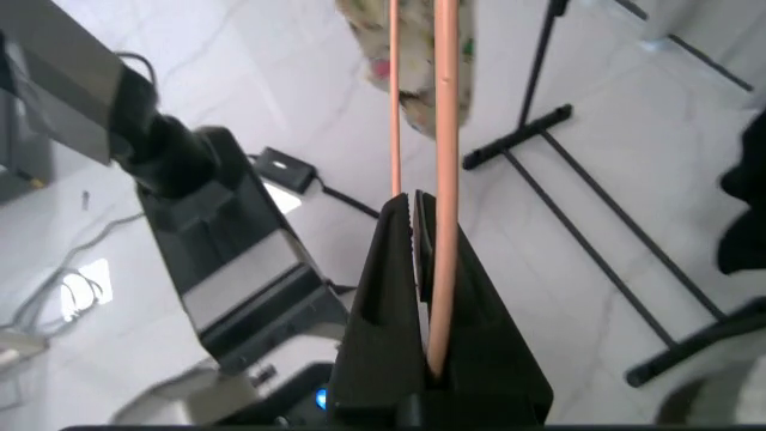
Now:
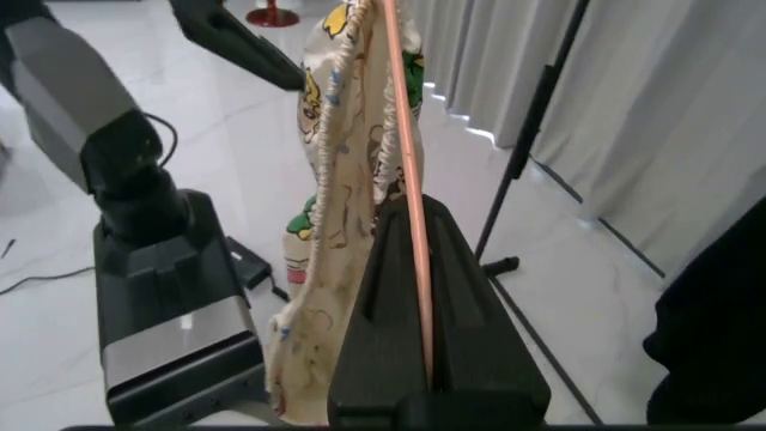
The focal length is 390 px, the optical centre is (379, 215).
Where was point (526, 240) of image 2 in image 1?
[580, 80]
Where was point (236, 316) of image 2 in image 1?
[286, 249]
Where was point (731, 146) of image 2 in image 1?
out of view
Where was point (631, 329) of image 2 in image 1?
[706, 157]
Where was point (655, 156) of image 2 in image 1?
out of view
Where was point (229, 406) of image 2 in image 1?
[301, 330]
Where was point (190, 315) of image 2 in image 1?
[245, 255]
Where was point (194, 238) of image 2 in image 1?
[225, 180]
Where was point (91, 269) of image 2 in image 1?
hidden
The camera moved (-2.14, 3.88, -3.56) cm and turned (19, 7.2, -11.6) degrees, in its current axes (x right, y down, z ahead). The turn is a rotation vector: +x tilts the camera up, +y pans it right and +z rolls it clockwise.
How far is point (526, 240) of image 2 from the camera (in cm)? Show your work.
Match in image 1: (580, 80)
Lens distortion: small
Corrected for the turn = (580, 80) rotated by (-19, -7.2, 11.6) degrees = (523, 251)
Disparity in y = 251 - 240 = 11 px
Pixels from centre = 251 - 215 = 36 px
Depth = (focal length * move down - pixels from centre * move ahead) / disparity = (390 * 3.88 - 36 * (-3.56)) / 11 = (1513.2 - (-128.16)) / 11 = 1641.36 / 11 = 149.2 cm
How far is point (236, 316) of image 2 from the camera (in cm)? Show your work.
Match in image 1: (286, 249)
Lens distortion: small
Corrected for the turn = (286, 249) rotated by (-19, -7.2, 11.6) degrees = (202, 364)
Disparity in y = 364 - 316 = 48 px
Pixels from centre = 364 - 215 = 149 px
Depth = (focal length * move down - pixels from centre * move ahead) / disparity = (390 * 3.88 - 149 * (-3.56)) / 48 = (1513.2 - (-530.44)) / 48 = 2043.64 / 48 = 42.6 cm
